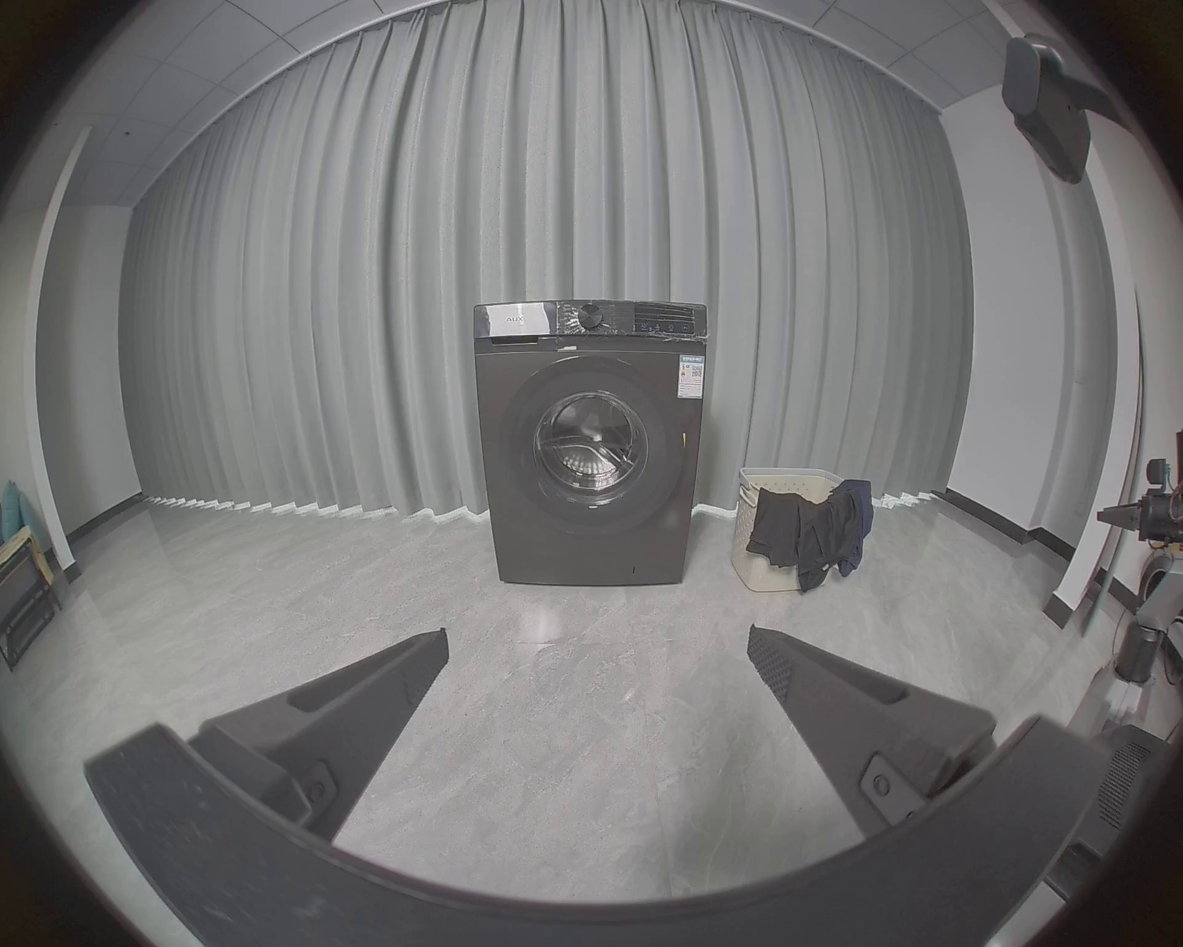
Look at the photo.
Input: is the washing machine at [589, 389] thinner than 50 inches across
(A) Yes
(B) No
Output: A
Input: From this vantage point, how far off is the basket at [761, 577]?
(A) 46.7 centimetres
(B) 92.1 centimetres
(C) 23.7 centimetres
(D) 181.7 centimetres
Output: B
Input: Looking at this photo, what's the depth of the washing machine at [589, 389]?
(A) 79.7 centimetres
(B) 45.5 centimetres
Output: A
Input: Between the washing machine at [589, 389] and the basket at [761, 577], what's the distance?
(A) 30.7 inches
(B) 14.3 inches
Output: A
